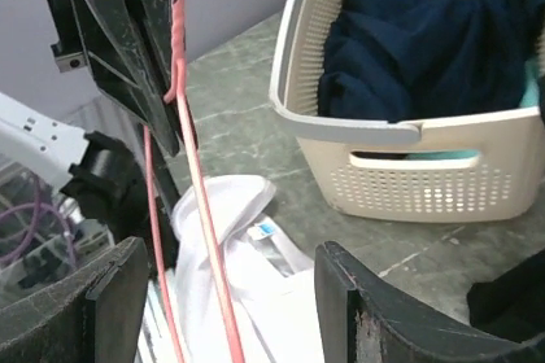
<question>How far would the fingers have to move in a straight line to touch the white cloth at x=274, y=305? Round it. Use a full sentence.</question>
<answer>Measured at the fingertips, my distance to the white cloth is 41cm.</answer>
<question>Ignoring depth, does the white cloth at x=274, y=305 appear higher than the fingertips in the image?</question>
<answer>No.</answer>
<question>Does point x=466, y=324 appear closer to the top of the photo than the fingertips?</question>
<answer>No.</answer>
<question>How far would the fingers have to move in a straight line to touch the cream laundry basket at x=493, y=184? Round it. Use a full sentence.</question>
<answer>Measured at the fingertips, my distance to the cream laundry basket is 40cm.</answer>
